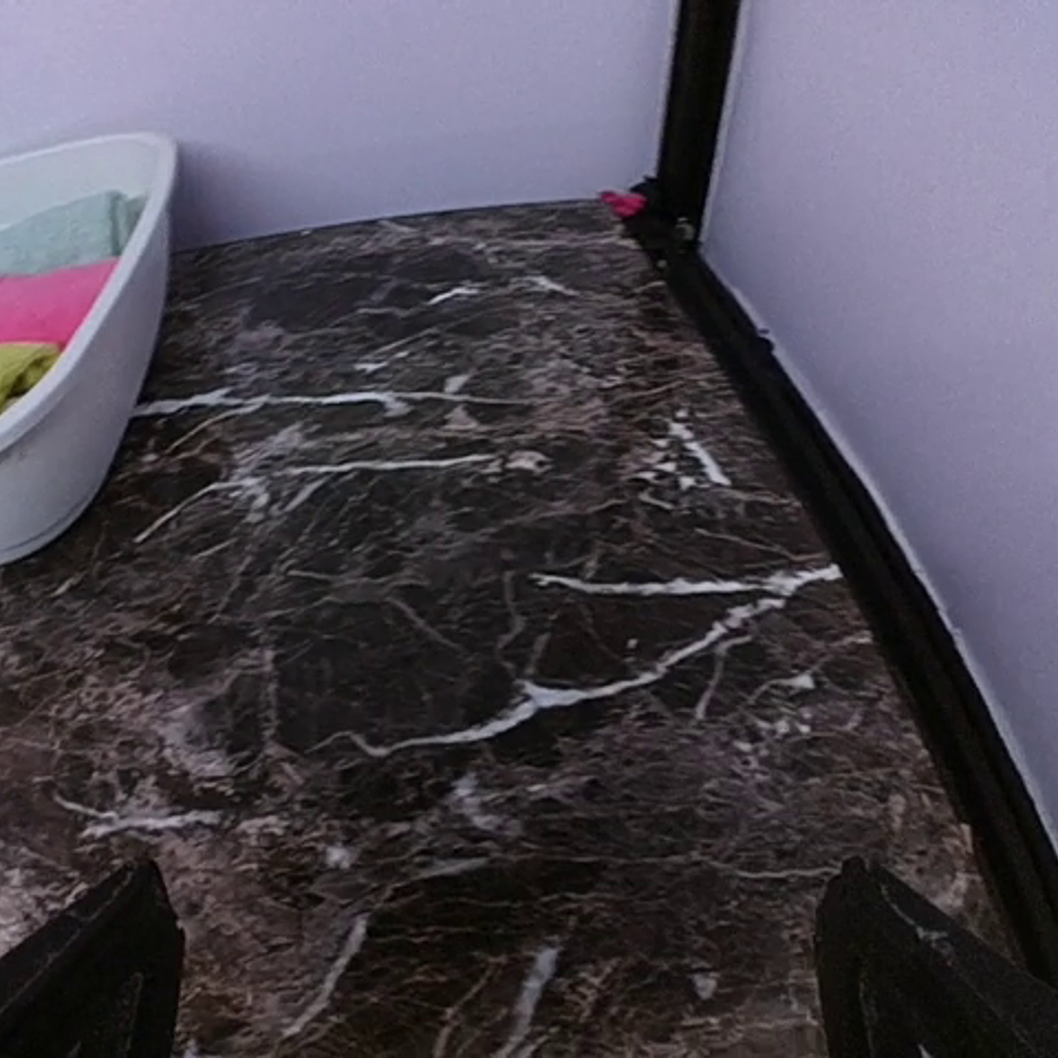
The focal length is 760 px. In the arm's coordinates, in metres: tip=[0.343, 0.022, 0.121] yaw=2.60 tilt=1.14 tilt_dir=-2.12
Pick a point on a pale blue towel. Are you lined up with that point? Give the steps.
Pale blue towel: pixel (78, 232)
Where the gripper would land, going straight down: (493, 988)
Offset right in the image ≈ -0.216 m
Offset up in the image ≈ 0.307 m
Image right, in the arm's axes = (cos(yaw), sin(yaw)) = (cos(2.60), sin(2.60)) = (-0.857, 0.516)
Image up, in the arm's axes = (-sin(yaw), cos(yaw)) = (-0.516, -0.857)
Move = offset right · image right + offset up · image up = -0.216 · (-0.857, 0.516) + 0.307 · (-0.516, -0.857) = (0.027, -0.375) m
New position = tip + move = (0.343, 0.022) + (0.027, -0.375) = (0.370, -0.353) m
Distance to move = √(0.027² + (-0.375)²) = 0.376 m
Lined up (within 0.02 m)? 0.376 ≥ 0.02, so no
